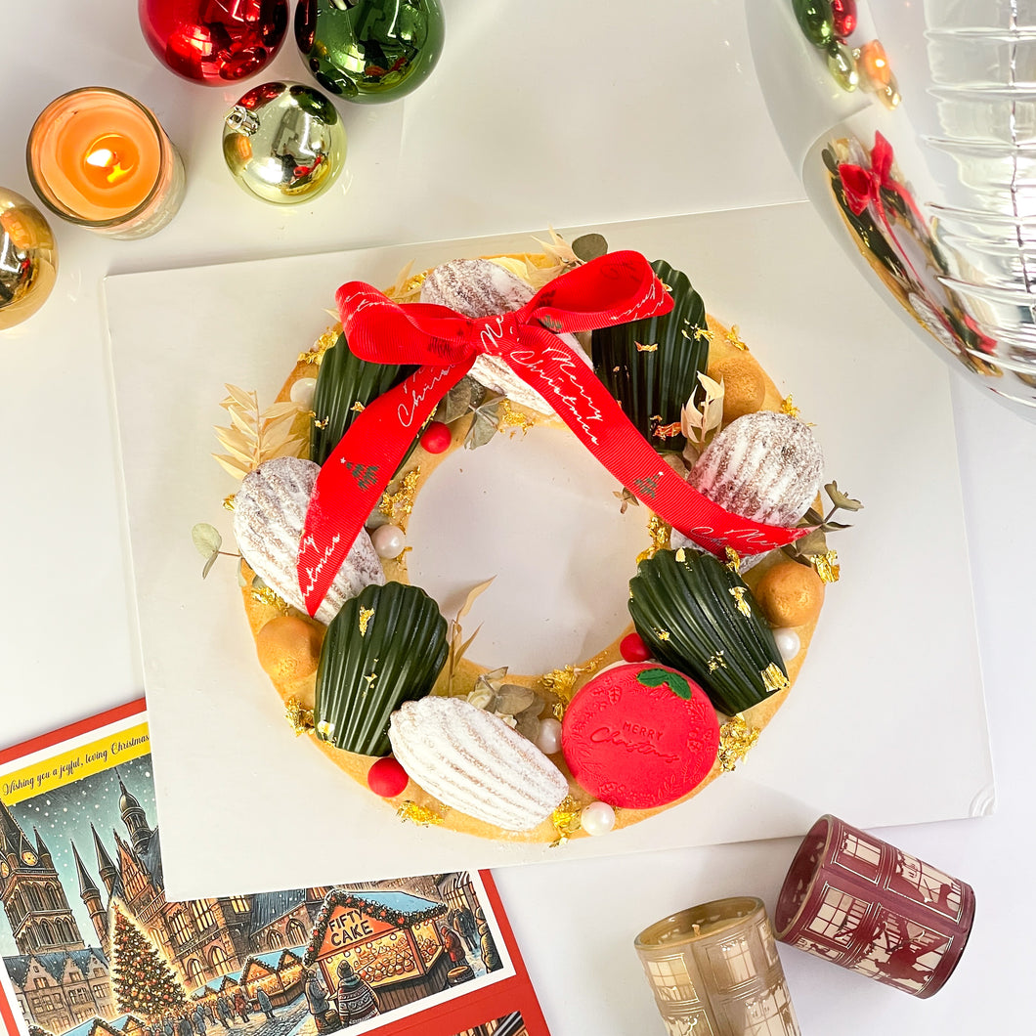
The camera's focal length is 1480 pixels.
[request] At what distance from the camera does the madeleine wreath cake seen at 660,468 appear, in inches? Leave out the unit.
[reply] 21.6
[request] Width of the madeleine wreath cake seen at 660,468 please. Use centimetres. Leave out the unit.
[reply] 23.4
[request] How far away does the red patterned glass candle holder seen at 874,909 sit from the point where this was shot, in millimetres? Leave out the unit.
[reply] 571
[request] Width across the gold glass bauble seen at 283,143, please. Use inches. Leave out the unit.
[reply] 2.0
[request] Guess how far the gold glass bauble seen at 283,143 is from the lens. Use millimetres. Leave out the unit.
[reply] 592
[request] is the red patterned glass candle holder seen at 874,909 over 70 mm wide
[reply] no
